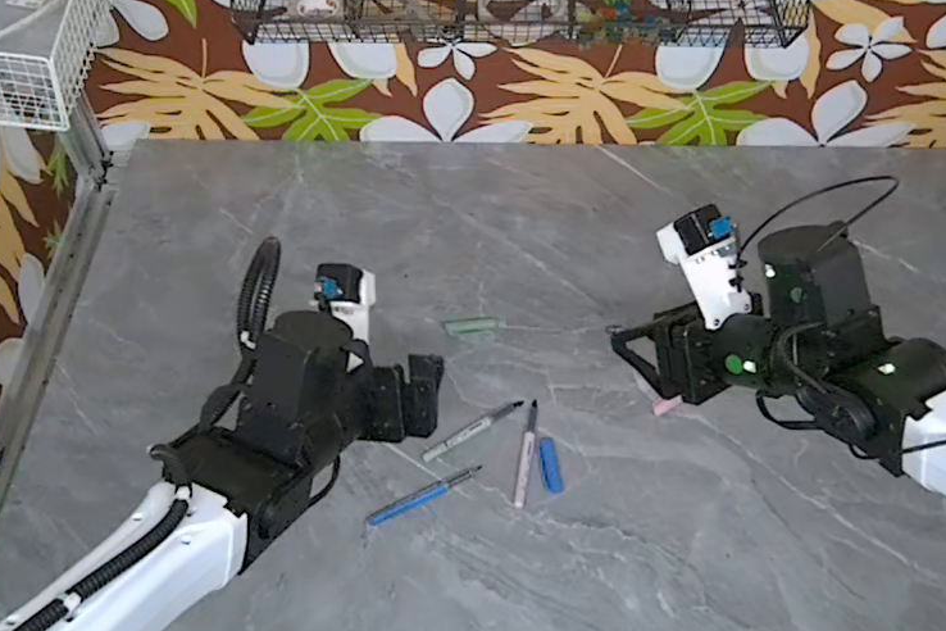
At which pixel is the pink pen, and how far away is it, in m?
(524, 484), 0.940 m
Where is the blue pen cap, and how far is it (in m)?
(549, 452), 0.963 m
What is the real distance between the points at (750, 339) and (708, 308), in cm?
4.3
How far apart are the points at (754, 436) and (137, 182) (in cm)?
82.5
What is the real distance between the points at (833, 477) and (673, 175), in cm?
44.3
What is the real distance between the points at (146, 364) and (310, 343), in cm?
47.7
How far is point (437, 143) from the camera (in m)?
1.252
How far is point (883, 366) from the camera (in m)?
0.610
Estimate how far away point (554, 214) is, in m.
1.180
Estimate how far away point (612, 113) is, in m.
1.218
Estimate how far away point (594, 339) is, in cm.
106.0
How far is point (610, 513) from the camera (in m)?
0.927
